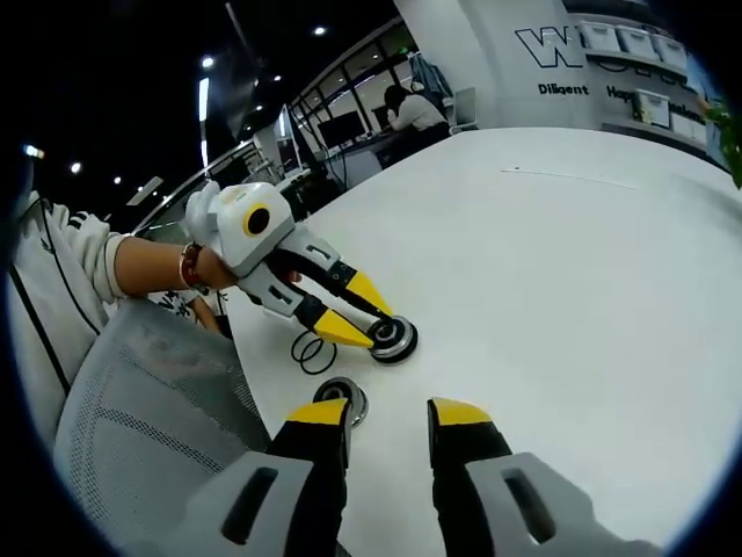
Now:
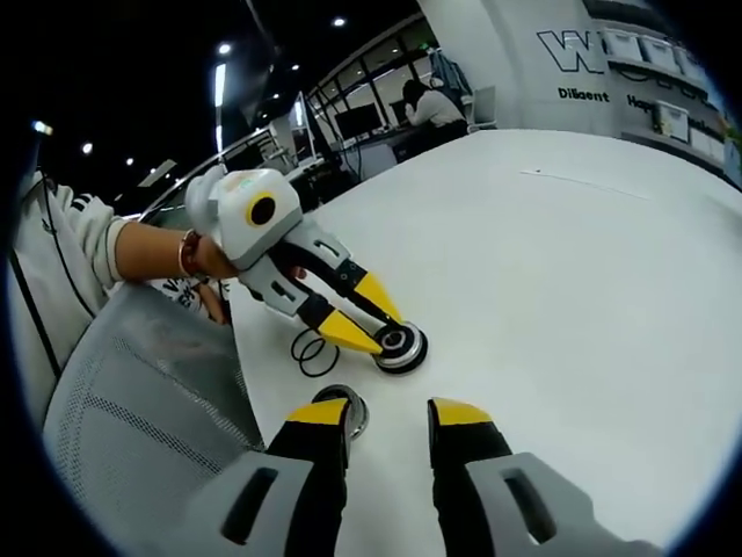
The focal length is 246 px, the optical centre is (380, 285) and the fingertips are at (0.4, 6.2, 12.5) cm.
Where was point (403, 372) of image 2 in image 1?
[396, 361]
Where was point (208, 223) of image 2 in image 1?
[207, 235]
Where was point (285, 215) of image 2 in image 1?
[279, 224]
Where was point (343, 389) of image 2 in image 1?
[342, 381]
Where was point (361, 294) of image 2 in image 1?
[352, 291]
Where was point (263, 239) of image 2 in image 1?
[260, 247]
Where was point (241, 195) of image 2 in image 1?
[238, 207]
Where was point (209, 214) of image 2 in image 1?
[208, 226]
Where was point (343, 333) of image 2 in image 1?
[338, 330]
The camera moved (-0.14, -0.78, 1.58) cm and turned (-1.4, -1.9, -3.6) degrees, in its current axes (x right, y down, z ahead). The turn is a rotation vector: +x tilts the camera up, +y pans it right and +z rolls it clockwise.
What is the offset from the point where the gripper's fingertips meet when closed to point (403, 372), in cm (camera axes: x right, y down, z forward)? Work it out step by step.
Match in image 1: (396, 361)
Lens distortion: too large to triangulate
Depth ≈ 17.6 cm
Right of the camera ≈ 1.7 cm
Down from the camera ≈ 6.5 cm
From the fingertips = (right, down, depth) − fingertips = (1.7, 6.5, 17.6) − (0.4, 6.2, 12.5) = (1.3, 0.3, 5.1) cm
Would closing now pinch that exact spot? no
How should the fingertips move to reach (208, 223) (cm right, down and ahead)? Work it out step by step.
Match in image 1: (207, 235)
Lens distortion: large, but it mostly cancels out here
Without the rotation = (207, 235) rotated by (1.4, 1.9, 3.6) degrees = (222, 220)
Shift in x = 222 − 208 = 14 px
Pixels from centre = 222 − 380 = -158 px
Depth = (focal length × move right − pixels from centre × move ahead) / shift = (246 × (-0.14) − (-158) × 1.58) / 14 = (-34.44 − (-249.64)) / 14 = 215.2 / 14 = 15.4 cm
Right of the camera ≈ -13.6 cm
Down from the camera ≈ -4.9 cm
From the fingertips = (right, down, depth) − fingertips = (-13.6, -4.9, 15.4) − (0.4, 6.2, 12.5) = (-14.0, -11.1, 2.9) cm
Would closing now pinch that exact spot? no
